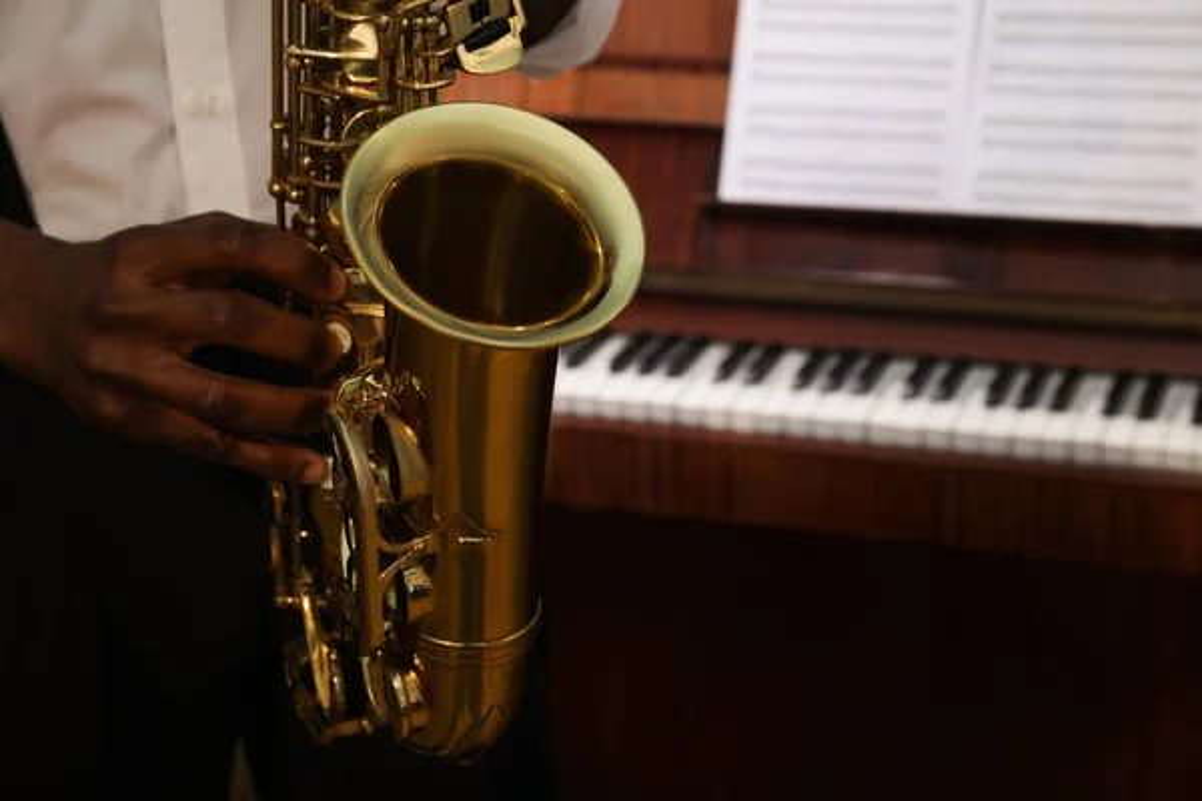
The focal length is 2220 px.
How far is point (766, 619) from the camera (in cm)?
244.3
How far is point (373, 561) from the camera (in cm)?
170.8
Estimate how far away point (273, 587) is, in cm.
195.4
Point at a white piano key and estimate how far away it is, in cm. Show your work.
Location: (1036, 421)
Edge pixels: (1022, 457), (1056, 371)
Apparent size = √((1056 − 1022)² + (457 − 371)²) = 92 px
Real size ≈ 8.5 cm
Depth = focal length × real size ÷ apparent size = 2220 × 8.5 ÷ 92 = 205.1 cm
